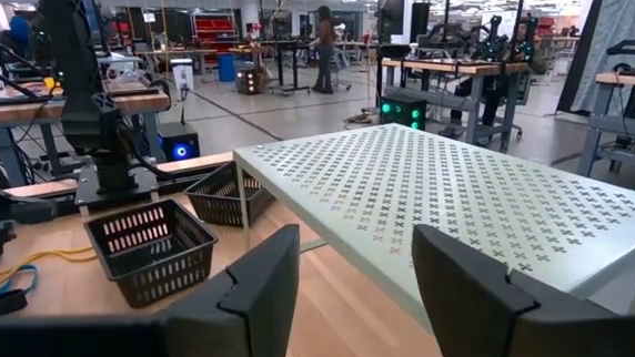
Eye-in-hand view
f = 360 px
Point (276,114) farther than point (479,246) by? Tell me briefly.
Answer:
Point (276,114) is 4.12 metres farther back.
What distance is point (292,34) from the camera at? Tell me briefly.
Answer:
5.18 metres from the camera.
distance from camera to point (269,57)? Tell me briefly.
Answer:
The camera is 5.51 metres from point (269,57).
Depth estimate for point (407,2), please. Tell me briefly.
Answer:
It's about 3.42 metres away.
